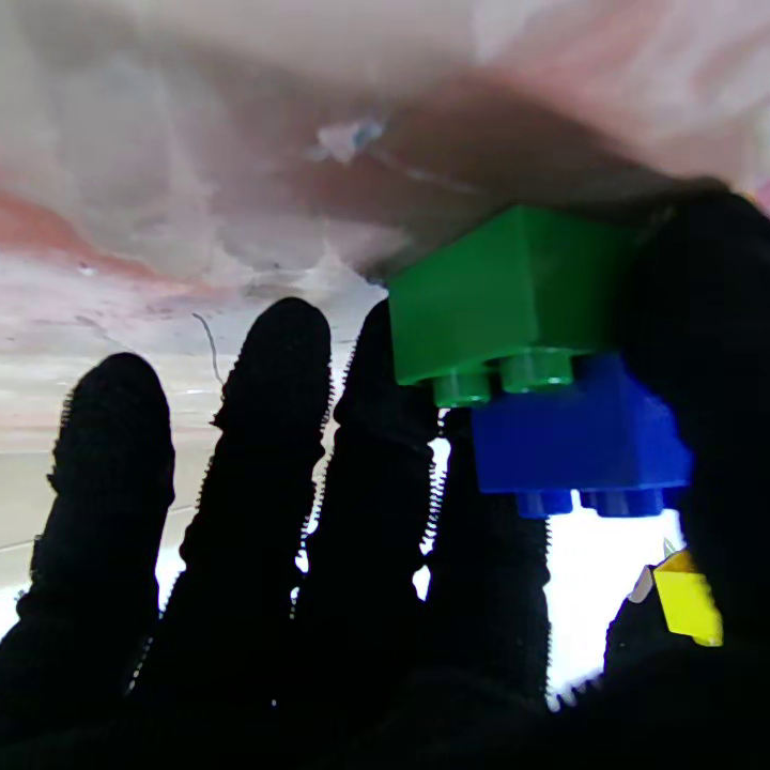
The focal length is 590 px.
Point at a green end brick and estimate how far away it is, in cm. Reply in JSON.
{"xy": [502, 308], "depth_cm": 7.9}
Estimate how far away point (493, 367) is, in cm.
8.7
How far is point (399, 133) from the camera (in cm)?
6.2
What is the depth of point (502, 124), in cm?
6.1
